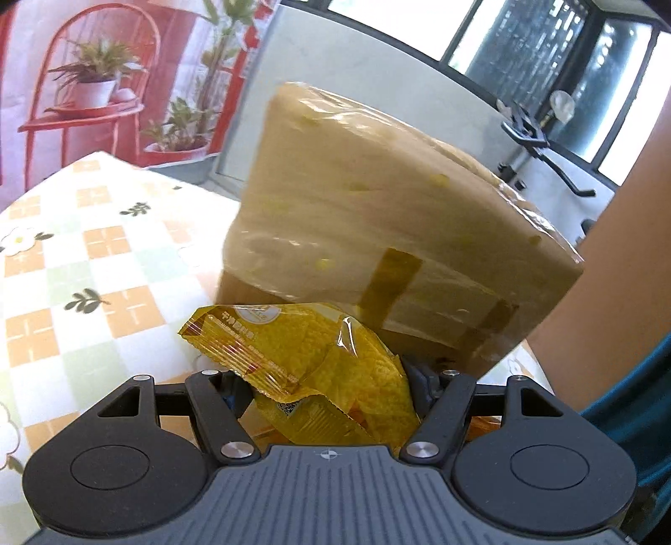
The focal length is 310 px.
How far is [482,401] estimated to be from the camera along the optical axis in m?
0.088

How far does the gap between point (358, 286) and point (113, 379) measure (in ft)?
0.671

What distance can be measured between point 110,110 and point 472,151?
163.9 centimetres

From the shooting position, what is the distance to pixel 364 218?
0.632 feet

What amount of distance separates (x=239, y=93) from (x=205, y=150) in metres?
0.288

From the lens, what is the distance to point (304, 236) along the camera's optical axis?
203 mm

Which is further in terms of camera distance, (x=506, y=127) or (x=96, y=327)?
(x=506, y=127)

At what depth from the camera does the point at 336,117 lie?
15.6cm

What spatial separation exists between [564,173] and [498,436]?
151.2 cm

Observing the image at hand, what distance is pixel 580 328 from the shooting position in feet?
1.463

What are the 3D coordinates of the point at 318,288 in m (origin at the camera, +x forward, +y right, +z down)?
(0.226, -0.008, 0.004)

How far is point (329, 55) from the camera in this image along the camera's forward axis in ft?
3.884

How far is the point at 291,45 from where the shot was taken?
3.760ft

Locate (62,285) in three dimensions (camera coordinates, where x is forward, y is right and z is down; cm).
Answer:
(22.1, -25.6, 0.3)

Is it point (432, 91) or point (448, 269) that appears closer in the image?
point (448, 269)

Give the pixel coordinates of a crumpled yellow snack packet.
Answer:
[302,356]

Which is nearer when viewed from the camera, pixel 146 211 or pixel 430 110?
pixel 146 211

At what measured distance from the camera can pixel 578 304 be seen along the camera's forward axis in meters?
0.467

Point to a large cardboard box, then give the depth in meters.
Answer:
(399, 234), 0.198 meters
